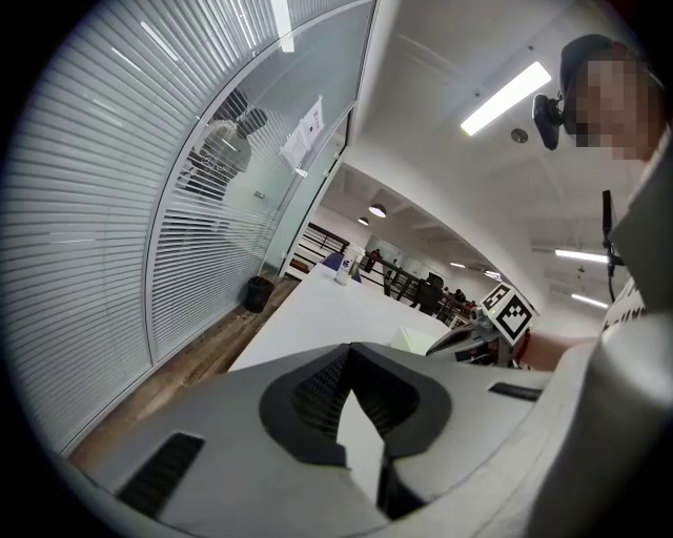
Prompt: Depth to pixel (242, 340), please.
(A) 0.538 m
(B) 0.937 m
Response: B

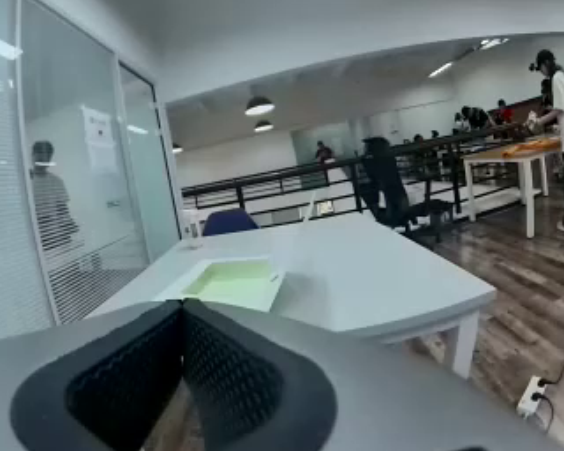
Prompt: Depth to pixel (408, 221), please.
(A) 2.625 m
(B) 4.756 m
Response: A

